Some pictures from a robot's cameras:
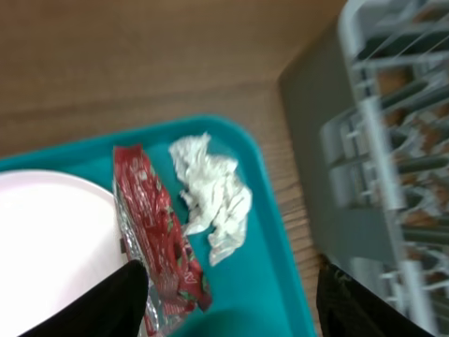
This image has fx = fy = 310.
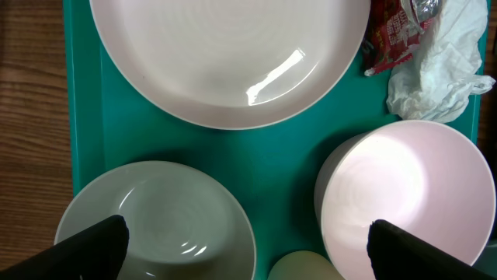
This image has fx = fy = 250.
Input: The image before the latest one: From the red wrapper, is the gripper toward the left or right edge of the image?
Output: right
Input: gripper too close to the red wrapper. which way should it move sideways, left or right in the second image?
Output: left
